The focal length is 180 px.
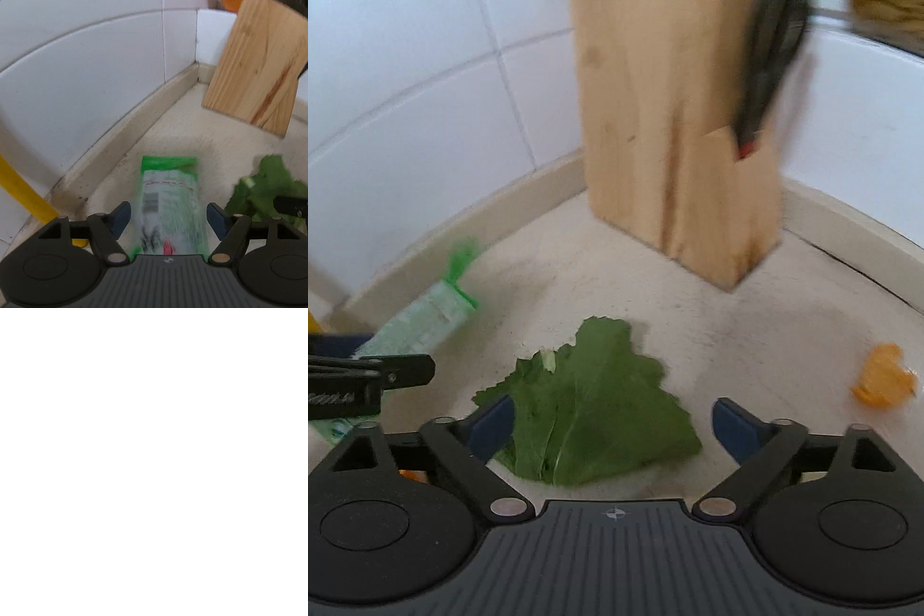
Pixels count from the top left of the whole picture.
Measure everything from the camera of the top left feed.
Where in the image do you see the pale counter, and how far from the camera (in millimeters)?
[191, 134], 252 millimeters

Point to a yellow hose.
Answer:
(8, 180)

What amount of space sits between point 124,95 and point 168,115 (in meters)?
0.095

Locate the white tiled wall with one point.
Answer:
(72, 71)

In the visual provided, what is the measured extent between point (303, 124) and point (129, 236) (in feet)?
1.191

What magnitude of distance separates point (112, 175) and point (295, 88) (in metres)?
0.278

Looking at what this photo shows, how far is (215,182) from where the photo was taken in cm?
19.9

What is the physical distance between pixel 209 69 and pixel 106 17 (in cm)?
25.6

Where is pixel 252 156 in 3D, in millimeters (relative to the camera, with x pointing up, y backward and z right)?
(-2, -217, 135)

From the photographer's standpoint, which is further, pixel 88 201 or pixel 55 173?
pixel 88 201

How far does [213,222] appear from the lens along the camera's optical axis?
4.61 inches

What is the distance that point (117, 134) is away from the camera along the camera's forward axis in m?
0.213

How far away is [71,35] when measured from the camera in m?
0.116

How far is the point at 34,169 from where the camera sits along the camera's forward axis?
5.45 inches

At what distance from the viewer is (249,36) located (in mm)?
164

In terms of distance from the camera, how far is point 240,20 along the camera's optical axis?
0.155 meters

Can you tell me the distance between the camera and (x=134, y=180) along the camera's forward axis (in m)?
0.211

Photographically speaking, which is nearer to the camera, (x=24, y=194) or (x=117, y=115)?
(x=24, y=194)

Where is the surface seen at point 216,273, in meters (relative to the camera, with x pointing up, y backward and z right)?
(-0.040, -0.046, 0.020)

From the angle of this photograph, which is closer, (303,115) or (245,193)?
(245,193)
